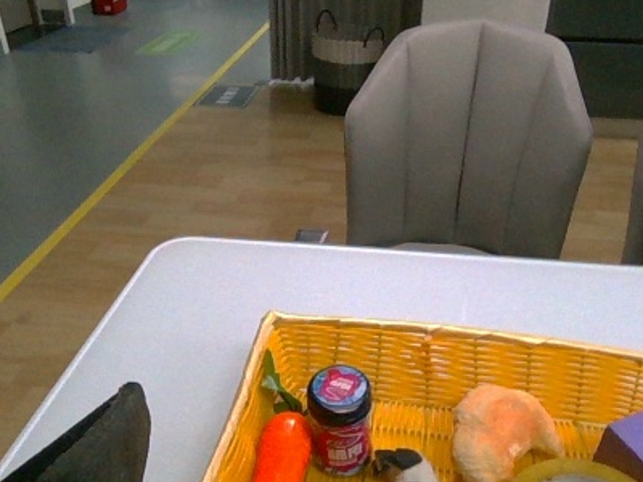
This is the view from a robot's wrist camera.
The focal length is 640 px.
### From this vantage point, how far off is the spot at (x=434, y=134)?
113.9 centimeters

### How far does the camera sit from the spot at (x=274, y=288)?
75.0 centimeters

### Work out whether the spot at (x=341, y=461) or the spot at (x=413, y=110) is the more distant one.
the spot at (x=413, y=110)

### Is the spot at (x=57, y=423) at a shallower depth than the spot at (x=561, y=182)? Answer yes or no.
yes

### Not the pixel distance, the real one: how far is the spot at (x=446, y=42) from the spot at (x=413, y=110)?
12.2 centimeters

### How far is the spot at (x=446, y=42) from me, looking through this camera?
108.0 centimeters

